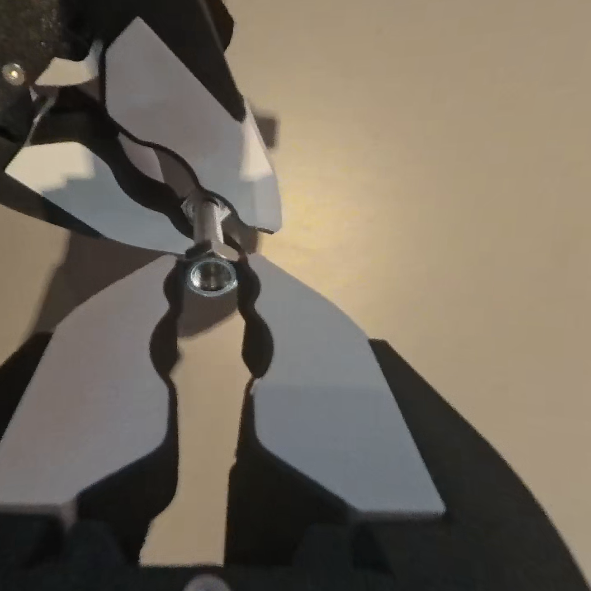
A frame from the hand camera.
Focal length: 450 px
**Need depth of the spot at pixel (452, 461) from the camera. (Unit: centimeters) Format: JSON**
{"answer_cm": 7.6}

**How far back from the lens is the spot at pixel (532, 590)? (Unit: centimeters) Format: JSON**
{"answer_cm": 6.2}

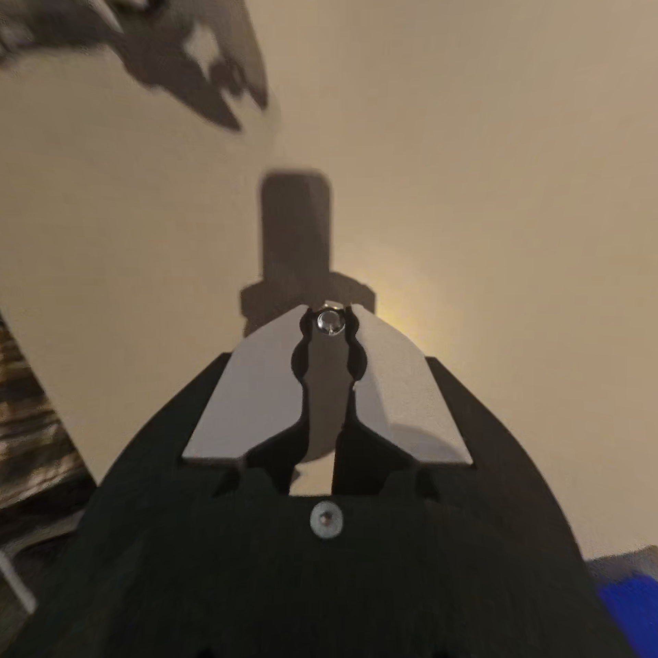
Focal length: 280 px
**Need depth of the spot at pixel (108, 516) from the camera. (Unit: centimeters) Format: JSON**
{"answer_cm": 5.2}

**How far back from the lens is the spot at pixel (479, 108)? (Unit: centimeters) Format: JSON**
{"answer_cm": 17.9}

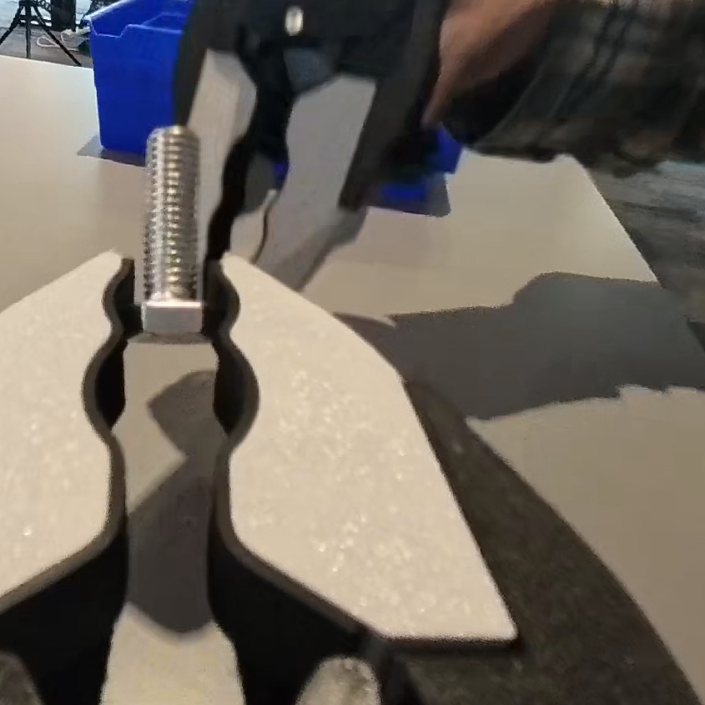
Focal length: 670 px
**Need depth of the spot at pixel (461, 484) from the camera. (Unit: centimeters) Format: JSON**
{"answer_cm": 8.6}

**How far back from the lens is the spot at pixel (558, 429)? (Unit: centimeters) Format: JSON**
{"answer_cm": 35.1}

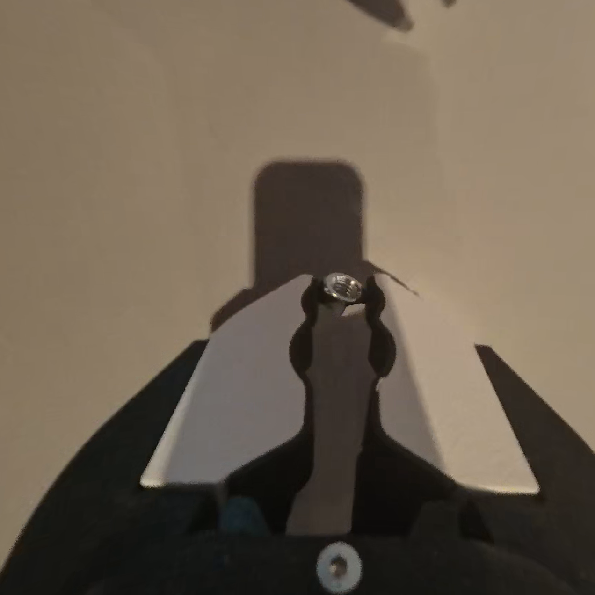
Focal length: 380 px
**Need depth of the spot at pixel (453, 394) from the camera. (Unit: centimeters) Format: JSON**
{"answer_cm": 7.6}

**How far back from the lens is the spot at pixel (457, 121)? (Unit: centimeters) Format: JSON**
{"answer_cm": 16.1}

